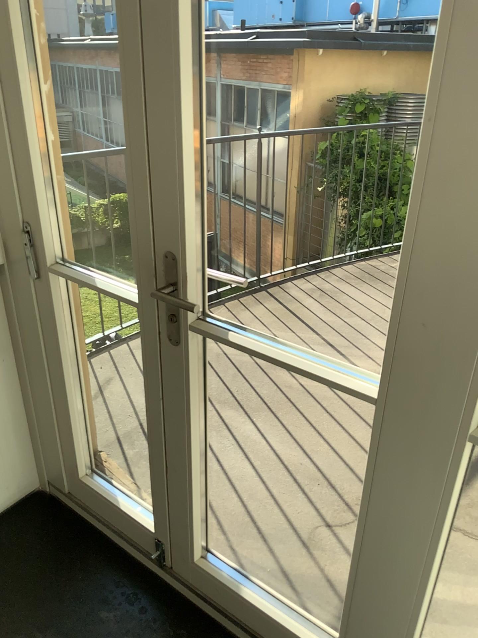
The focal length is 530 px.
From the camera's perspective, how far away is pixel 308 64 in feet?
9.01

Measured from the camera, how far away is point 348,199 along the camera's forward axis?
11.6 feet

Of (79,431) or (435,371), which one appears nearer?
(435,371)

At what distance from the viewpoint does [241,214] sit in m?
2.65

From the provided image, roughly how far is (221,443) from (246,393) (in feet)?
1.29

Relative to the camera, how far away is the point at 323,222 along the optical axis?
11.1 feet

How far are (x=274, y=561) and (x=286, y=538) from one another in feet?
0.33

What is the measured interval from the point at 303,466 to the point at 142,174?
1423 millimetres

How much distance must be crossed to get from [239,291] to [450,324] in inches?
81.7

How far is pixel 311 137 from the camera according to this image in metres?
2.98

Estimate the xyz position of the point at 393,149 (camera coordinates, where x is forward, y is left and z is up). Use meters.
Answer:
(3.78, -1.10, 1.20)

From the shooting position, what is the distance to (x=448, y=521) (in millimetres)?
1004

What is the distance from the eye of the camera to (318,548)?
5.82ft

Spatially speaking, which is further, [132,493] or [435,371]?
[132,493]

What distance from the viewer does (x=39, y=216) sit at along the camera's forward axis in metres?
1.42

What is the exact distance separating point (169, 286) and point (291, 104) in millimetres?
1887

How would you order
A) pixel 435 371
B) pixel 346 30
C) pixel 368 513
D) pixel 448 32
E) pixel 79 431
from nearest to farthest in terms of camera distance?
pixel 448 32
pixel 435 371
pixel 368 513
pixel 79 431
pixel 346 30

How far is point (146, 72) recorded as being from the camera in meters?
1.01

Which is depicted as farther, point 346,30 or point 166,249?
point 346,30

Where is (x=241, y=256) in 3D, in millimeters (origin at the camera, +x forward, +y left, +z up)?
(2770, -8, 316)

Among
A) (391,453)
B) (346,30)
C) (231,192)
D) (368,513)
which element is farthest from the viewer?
(346,30)

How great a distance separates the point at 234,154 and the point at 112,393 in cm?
122

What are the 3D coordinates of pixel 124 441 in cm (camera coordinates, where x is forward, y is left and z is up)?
(237, 52, -56)
